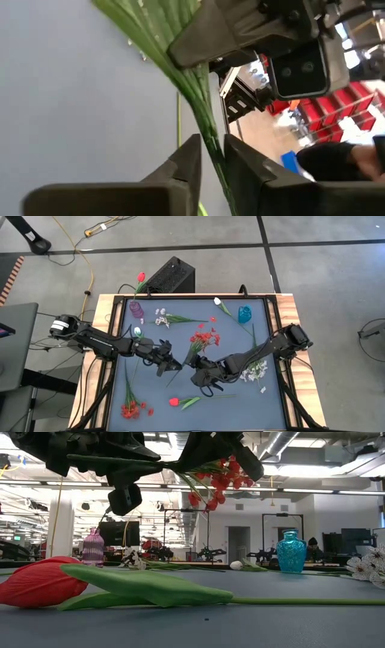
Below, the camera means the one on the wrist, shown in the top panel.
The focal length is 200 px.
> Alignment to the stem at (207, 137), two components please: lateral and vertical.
left by 0.1 in, then up by 0.3 in
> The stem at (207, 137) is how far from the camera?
around 4.0 in
